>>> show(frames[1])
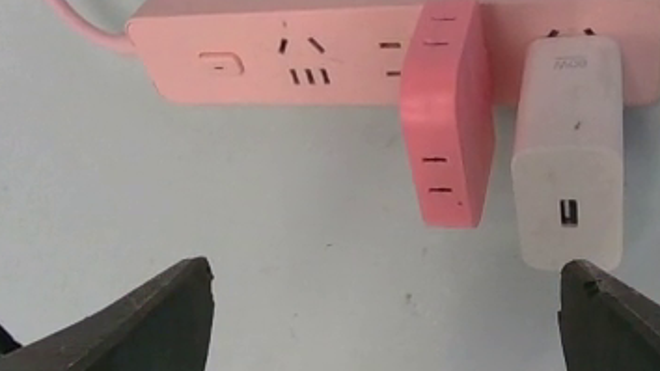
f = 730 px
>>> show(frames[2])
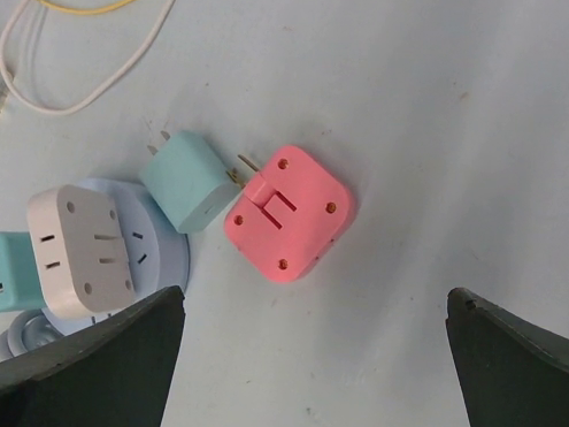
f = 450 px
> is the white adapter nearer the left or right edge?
left
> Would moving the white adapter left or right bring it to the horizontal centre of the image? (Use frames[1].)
left
